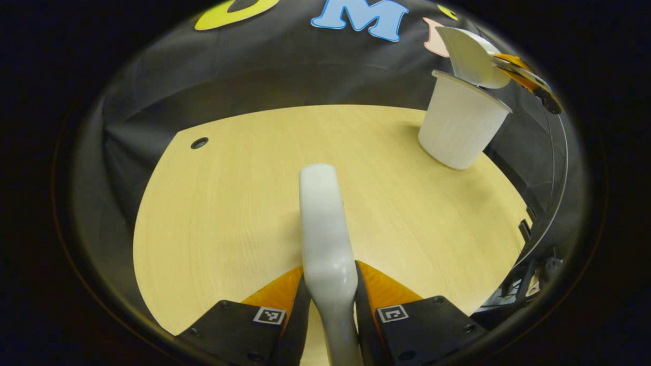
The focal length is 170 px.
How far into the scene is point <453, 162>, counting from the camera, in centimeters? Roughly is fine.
Somewhere near 37 cm.
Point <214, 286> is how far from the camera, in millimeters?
About 162 mm.
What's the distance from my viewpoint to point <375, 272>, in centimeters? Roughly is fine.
Looks like 11 cm.
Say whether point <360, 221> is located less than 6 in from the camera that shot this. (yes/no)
No.
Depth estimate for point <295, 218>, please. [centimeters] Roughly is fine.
It's roughly 26 cm from the lens.
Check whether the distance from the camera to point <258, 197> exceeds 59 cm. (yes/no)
No.
